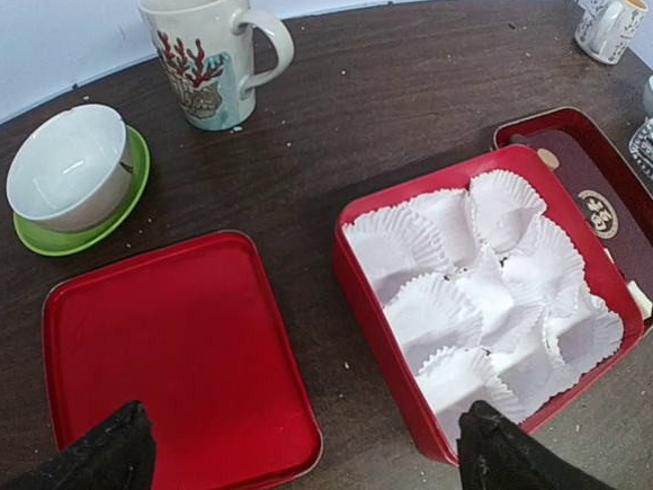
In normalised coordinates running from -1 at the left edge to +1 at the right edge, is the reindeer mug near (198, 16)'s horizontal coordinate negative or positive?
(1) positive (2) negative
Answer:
(2)
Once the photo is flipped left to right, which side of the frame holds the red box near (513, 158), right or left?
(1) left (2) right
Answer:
(1)
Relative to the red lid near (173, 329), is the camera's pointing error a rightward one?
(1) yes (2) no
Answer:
(1)
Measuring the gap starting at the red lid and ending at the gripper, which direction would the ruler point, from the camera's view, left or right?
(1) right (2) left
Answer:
(1)
